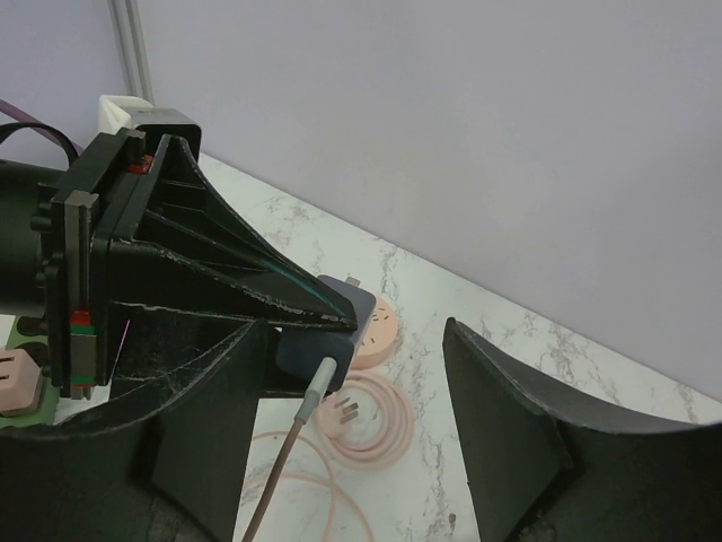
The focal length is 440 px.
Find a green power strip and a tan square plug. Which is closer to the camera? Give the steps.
Green power strip: pixel (31, 341), depth ≈ 44.0 cm
Tan square plug: pixel (20, 377), depth ≈ 36.7 cm
Compare the depths: 36.7 < 44.0
Answer: tan square plug
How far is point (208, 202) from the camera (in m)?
0.178
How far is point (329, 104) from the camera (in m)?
0.601
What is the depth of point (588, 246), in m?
0.532
